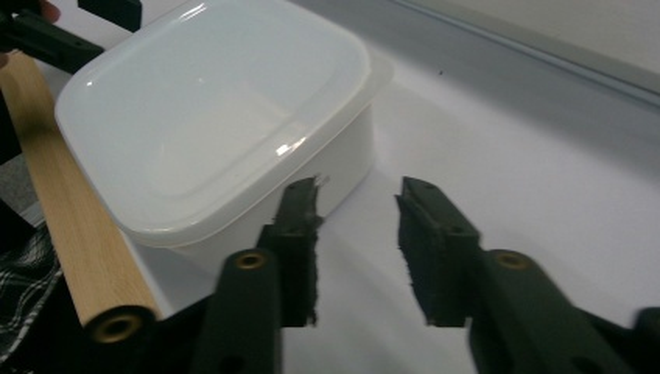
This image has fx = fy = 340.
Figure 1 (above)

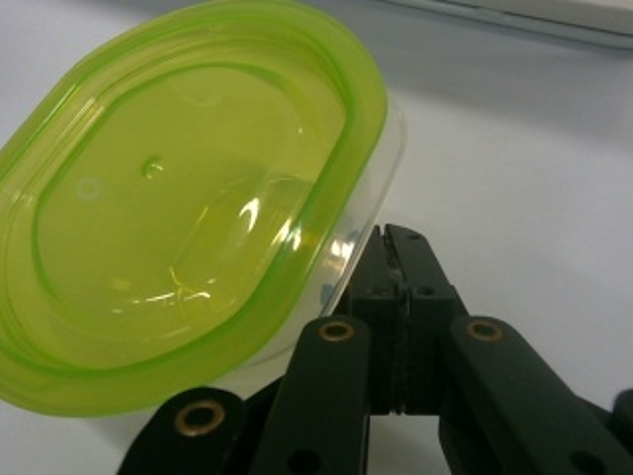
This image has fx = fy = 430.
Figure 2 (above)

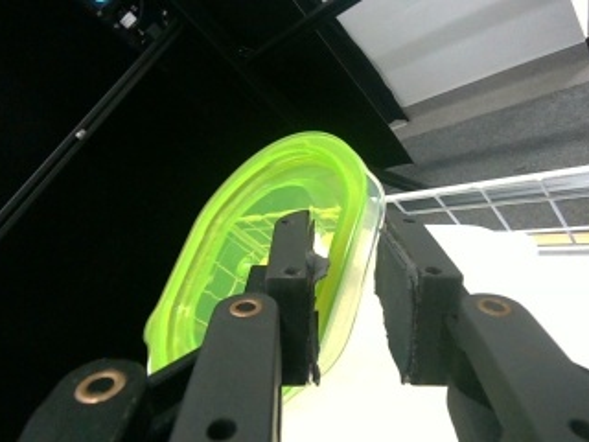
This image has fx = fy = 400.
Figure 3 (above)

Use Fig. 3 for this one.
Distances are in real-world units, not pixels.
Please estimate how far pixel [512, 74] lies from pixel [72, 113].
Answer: roughly 61.4 inches
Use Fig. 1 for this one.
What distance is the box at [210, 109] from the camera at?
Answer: roughly 5.2 inches
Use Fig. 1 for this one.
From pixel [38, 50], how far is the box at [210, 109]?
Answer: roughly 5.2 inches
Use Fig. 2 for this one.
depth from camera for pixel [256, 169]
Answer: roughly 6.7 inches
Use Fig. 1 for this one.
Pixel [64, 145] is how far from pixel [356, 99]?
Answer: roughly 9.6 inches
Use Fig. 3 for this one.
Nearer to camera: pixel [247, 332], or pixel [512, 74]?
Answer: pixel [247, 332]
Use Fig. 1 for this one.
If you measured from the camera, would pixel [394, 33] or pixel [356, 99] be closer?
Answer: pixel [356, 99]
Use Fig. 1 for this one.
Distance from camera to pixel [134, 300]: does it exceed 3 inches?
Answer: yes
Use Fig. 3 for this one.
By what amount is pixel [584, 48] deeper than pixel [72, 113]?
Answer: roughly 12.8 inches
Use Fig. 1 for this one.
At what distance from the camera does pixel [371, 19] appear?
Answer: roughly 9.7 inches
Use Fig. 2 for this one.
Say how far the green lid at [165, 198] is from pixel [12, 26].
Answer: roughly 7.5 inches
